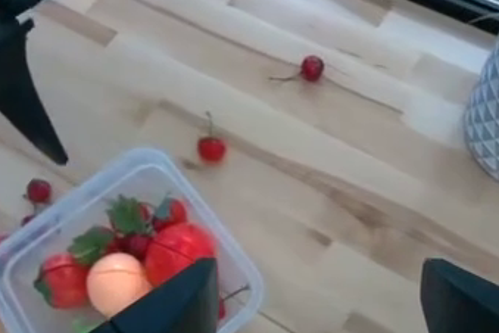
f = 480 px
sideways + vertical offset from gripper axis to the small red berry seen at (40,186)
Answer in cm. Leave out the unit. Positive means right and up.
(-24, -9)

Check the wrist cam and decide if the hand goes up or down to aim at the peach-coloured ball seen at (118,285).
down

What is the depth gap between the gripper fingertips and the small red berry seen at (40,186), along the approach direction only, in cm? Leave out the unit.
32

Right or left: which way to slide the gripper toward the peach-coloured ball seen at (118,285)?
left

